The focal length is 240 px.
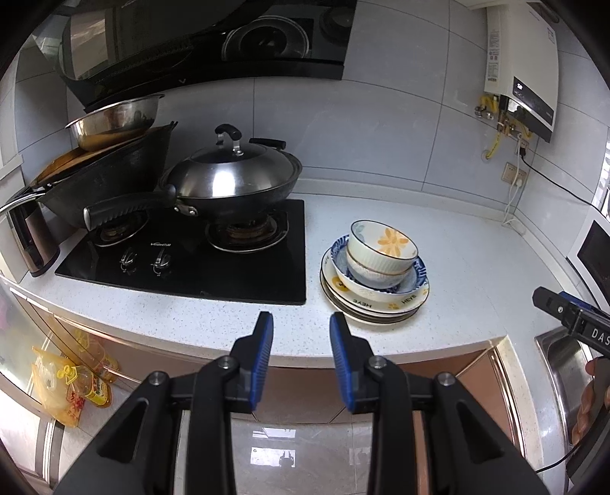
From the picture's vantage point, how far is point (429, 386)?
6.1cm

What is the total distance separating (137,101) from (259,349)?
1.760 ft

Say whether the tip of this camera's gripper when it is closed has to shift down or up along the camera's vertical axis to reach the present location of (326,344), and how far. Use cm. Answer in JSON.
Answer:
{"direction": "down", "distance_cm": 9.8}

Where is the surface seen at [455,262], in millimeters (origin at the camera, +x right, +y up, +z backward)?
(399, -15, -517)

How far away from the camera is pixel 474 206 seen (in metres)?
0.748

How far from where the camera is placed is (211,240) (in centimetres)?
50.1

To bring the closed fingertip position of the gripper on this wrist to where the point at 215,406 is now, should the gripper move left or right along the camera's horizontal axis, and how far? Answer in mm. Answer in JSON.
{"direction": "left", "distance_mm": 24}

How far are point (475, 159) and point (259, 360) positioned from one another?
3.112 feet

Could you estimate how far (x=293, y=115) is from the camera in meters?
0.594

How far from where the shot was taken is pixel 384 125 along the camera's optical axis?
60.4cm

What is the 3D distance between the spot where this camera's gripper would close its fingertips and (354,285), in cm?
20.8

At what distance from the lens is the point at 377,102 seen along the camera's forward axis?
0.558 meters

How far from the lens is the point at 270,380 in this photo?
416 millimetres

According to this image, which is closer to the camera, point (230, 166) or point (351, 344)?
point (351, 344)

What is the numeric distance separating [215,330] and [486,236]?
0.880 meters

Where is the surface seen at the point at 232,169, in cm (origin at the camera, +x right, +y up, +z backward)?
(-12.5, 15.5, -38.5)

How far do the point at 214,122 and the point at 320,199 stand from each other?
416 millimetres

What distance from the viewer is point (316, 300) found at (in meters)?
0.404

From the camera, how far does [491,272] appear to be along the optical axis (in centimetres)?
49.4

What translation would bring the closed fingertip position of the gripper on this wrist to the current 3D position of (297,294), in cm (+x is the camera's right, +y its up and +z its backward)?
(-0.8, -3.1, -27.6)

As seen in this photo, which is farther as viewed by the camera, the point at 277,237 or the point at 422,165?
the point at 422,165

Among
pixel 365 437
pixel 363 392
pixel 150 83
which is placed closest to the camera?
pixel 363 392

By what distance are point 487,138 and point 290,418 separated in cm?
126.8

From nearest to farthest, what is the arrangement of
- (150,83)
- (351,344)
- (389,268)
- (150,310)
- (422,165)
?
(351,344) → (389,268) → (150,310) → (150,83) → (422,165)

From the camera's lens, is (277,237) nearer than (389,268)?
No

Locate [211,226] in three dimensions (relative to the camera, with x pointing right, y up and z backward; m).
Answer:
(-0.223, 0.074, -0.545)

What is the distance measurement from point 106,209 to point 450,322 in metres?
0.574
